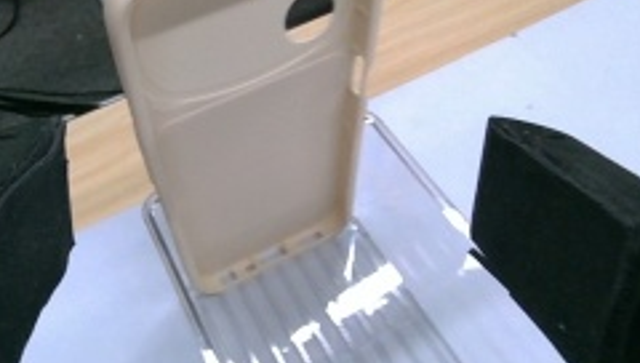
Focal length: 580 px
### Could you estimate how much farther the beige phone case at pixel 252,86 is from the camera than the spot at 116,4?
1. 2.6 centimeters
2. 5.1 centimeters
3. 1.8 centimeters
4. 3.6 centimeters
2. 5.1 centimeters

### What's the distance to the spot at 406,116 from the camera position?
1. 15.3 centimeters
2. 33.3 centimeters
2. 33.3 centimeters

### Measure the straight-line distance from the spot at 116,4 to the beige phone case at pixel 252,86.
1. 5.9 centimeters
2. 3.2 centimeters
1. 5.9 centimeters

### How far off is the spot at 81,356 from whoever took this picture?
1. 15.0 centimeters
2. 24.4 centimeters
2. 24.4 centimeters

